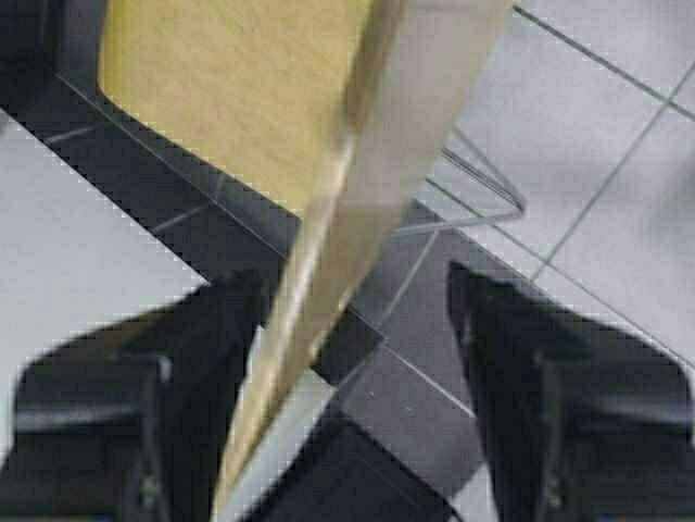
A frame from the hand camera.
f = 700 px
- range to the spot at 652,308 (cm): 102
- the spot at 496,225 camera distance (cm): 109
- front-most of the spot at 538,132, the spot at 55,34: spot at 538,132
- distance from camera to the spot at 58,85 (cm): 138
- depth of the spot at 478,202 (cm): 108
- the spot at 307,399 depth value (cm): 109
